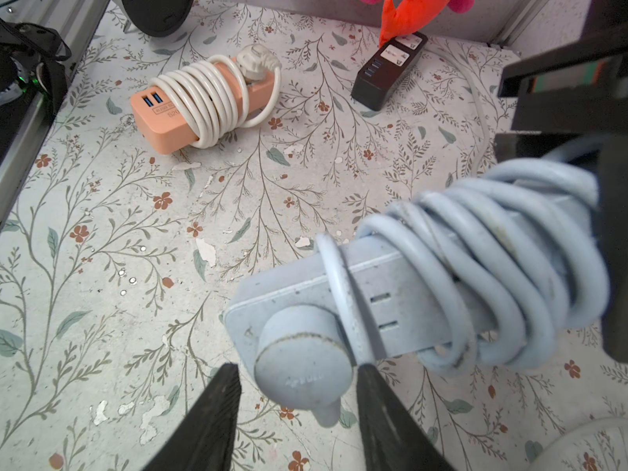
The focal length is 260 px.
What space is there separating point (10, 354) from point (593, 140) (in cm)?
36.8

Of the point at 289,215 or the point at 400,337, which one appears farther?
the point at 289,215

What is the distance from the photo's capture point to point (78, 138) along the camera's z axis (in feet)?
0.89

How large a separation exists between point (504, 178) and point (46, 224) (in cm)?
35.4

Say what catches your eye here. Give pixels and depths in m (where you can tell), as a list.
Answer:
- peach strip [164, 118]: 0.242 m
- black strip [384, 77]: 0.366 m
- cord [474, 244]
- plug [303, 358]: 0.090 m

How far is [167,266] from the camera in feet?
0.80

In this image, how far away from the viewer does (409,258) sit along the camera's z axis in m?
0.10

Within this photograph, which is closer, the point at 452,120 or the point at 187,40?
the point at 187,40

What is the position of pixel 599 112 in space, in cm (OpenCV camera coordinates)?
(8.6, -3.5, 8.5)

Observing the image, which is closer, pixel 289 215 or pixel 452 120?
pixel 289 215

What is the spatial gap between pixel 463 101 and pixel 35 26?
594 mm

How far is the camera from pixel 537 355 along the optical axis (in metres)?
0.10

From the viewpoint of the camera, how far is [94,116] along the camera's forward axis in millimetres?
287

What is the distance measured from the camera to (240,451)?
20.5 cm

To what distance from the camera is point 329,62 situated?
1.327ft

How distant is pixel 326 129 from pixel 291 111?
53 mm

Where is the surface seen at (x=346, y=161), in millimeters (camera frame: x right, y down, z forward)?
(40, -88, 337)

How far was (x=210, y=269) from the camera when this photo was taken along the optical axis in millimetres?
251
